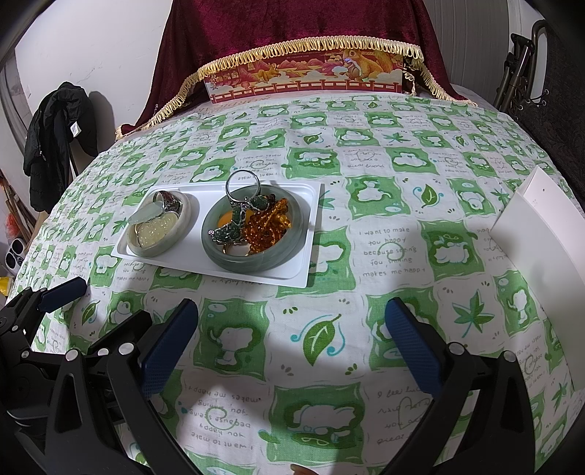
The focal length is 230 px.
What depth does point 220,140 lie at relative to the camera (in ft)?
0.825

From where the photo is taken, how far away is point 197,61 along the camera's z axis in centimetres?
32.3

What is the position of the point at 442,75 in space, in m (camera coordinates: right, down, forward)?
(0.282, -0.305, 0.259)

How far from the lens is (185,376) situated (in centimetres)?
9.9

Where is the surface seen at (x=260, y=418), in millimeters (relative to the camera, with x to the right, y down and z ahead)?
(-15, 87, 83)

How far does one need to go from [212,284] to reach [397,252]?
117 millimetres

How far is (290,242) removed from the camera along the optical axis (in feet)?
0.449

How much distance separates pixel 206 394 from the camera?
0.301ft

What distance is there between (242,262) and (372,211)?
93 millimetres

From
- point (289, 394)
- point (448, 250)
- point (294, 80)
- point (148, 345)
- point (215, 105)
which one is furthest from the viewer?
point (215, 105)

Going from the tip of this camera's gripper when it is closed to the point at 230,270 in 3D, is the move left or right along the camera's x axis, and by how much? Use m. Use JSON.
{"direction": "left", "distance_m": 0.039}

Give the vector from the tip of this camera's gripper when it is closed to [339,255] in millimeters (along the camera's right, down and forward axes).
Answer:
(28, -27, 4)

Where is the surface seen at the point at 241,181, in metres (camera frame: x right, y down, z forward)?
(-0.041, -0.049, 0.182)

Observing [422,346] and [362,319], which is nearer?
[422,346]

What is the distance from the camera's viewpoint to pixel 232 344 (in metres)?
0.110

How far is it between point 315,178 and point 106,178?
34.2 cm

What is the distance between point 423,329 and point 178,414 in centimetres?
13.1

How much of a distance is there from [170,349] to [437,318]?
0.133 meters

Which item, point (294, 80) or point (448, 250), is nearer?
point (448, 250)

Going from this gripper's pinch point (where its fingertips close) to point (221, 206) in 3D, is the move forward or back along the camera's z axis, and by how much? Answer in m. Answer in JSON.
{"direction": "forward", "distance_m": 0.031}

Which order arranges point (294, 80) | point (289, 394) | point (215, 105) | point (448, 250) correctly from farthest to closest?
point (215, 105), point (294, 80), point (448, 250), point (289, 394)

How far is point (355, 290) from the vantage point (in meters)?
0.119

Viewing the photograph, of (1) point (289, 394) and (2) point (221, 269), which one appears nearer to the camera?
(1) point (289, 394)

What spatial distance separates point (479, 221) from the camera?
129mm

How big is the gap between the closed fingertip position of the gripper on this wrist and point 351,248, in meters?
0.048

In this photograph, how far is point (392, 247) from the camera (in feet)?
0.426

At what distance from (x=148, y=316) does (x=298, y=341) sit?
0.321ft
